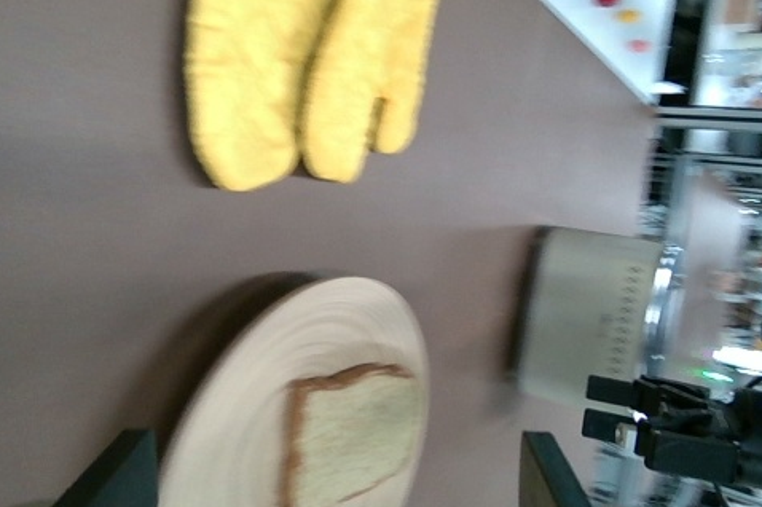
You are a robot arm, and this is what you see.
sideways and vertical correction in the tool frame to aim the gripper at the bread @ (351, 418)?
left by 0.5 inches / down by 5.2 inches

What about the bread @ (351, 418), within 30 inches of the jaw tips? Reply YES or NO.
YES

